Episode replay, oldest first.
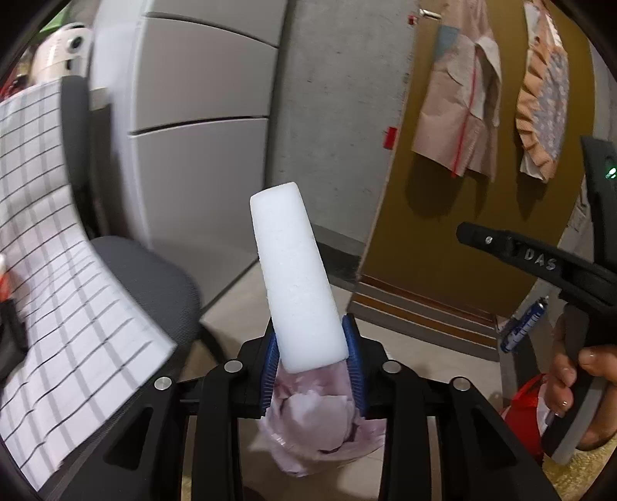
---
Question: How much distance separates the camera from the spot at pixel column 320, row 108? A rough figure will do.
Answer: 703 millimeters

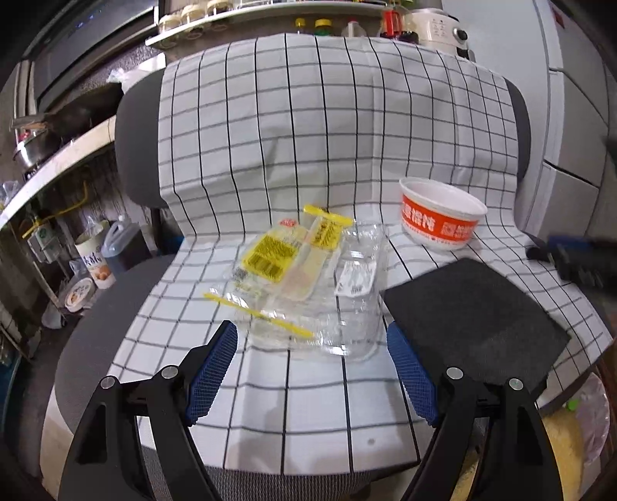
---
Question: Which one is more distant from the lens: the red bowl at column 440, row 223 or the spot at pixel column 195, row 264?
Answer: the spot at pixel column 195, row 264

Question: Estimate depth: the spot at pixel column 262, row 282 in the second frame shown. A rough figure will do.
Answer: 242 millimeters

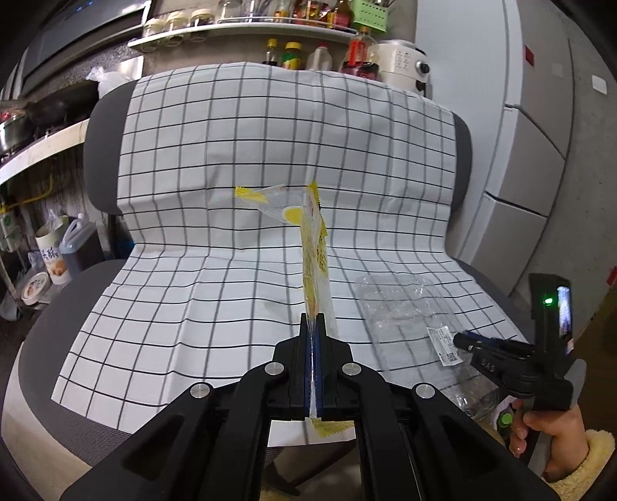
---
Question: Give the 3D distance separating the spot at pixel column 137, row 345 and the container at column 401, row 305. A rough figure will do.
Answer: 359 millimeters

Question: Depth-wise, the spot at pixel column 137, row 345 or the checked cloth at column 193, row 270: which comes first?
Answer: the spot at pixel column 137, row 345

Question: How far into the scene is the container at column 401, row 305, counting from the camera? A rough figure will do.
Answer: 329 millimeters

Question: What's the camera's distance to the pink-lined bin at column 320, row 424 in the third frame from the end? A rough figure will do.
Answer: 465 millimeters

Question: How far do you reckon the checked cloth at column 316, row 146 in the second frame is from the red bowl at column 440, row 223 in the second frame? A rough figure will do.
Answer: 200 millimeters

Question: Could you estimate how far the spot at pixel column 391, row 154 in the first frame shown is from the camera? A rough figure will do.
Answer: 657 millimeters

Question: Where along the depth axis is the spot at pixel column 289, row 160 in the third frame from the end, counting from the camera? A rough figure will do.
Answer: 851 millimeters

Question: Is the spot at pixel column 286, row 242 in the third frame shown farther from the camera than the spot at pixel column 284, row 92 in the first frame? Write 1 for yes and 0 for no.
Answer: 0

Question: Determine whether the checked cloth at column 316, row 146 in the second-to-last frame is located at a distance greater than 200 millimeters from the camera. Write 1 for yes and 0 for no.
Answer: 1

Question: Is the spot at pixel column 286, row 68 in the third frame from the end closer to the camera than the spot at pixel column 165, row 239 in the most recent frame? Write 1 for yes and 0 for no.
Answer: 0

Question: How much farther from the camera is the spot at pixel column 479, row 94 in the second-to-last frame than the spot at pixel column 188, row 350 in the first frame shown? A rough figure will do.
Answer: 94 millimeters

